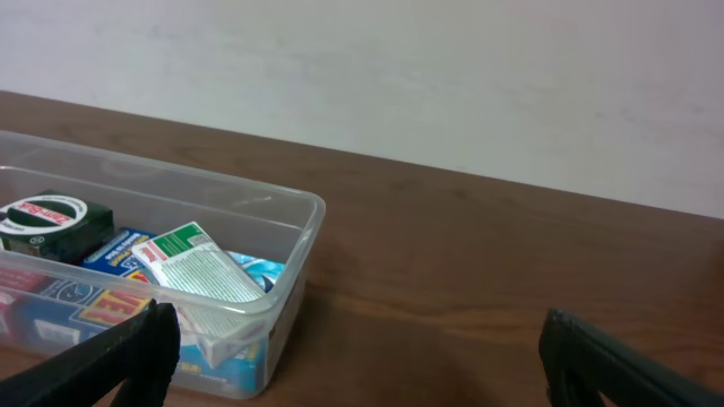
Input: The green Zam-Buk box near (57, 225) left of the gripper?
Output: Yes
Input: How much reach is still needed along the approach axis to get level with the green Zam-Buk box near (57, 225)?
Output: 16.5cm
